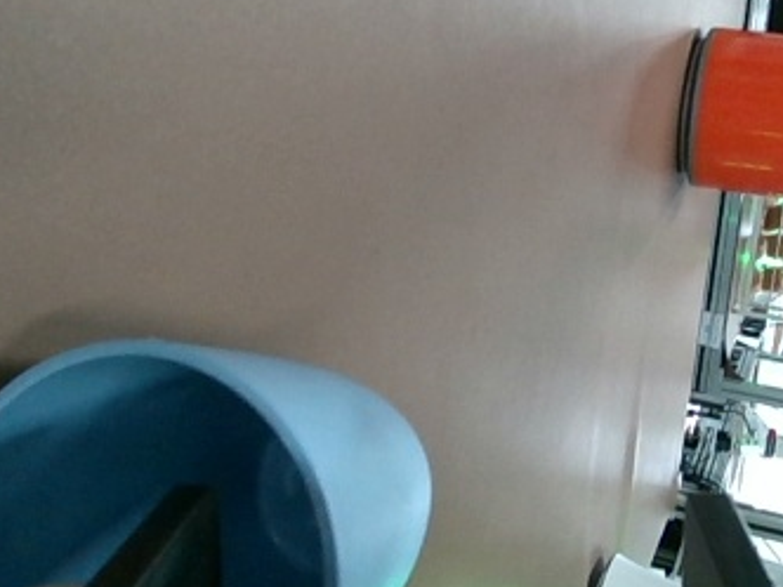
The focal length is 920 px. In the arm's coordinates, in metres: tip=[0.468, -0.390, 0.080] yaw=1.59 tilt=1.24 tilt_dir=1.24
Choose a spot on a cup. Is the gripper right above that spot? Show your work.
Cup: pixel (317, 456)
Spot straight below the gripper: (376, 533)
Offset right in the image ≈ -0.009 m
Offset up in the image ≈ 0.024 m
Image right, in the arm's axes = (cos(yaw), sin(yaw)) = (cos(1.59), sin(1.59)) = (-0.019, 1.000)
Image up, in the arm's axes = (-sin(yaw), cos(yaw)) = (-1.000, -0.019)
Move = offset right × image right + offset up × image up = -0.009 × (-0.019, 1.000) + 0.024 × (-1.000, -0.019) = (-0.024, -0.009) m
Goal = tip + move = (0.468, -0.390) + (-0.024, -0.009) = (0.444, -0.399) m
Distance to move = √((-0.024)² + (-0.009)²) = 0.026 m
Lined up (within 0.02 m)? 0.026 ≥ 0.02, so no
